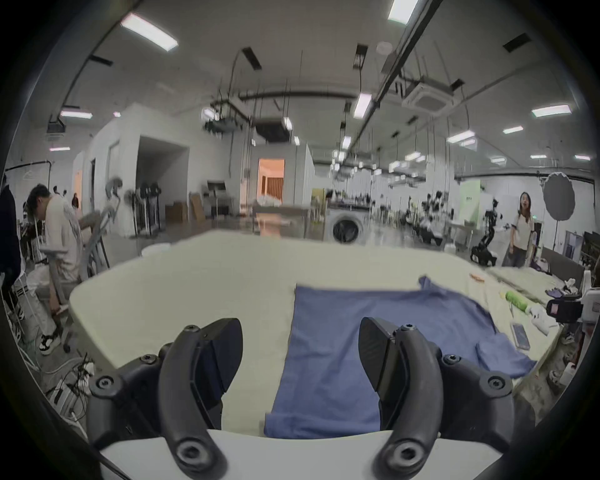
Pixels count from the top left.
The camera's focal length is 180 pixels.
> Find the distance between the surface at x=400, y=127 and the camera. Report lengths in feet. Return JSON.
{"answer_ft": 22.9}
> Depth to the surface at x=394, y=135, please. Report lengths in feet. Return JSON.
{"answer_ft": 24.7}
> Can you tell if the surface at x=362, y=238 is more than 6 feet away from the camera? Return JSON.
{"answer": true}
> The surface at x=451, y=188 farther than the surface at x=184, y=135 by in feet? Return JSON.
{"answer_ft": 4.5}
> Which of the surface at x=293, y=195 and the surface at x=262, y=289 is at the front, depth-wise? Return JSON.
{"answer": "surface at x=262, y=289"}
> Calculate the distance from the surface at x=451, y=188 to the surface at x=184, y=135. Report lengths in feet. Return JSON.
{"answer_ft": 32.7}
> Not the pixel distance, the real one: how far is the surface at x=293, y=195 from the surface at x=394, y=135 in feet? Return JSON.
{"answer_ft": 21.4}
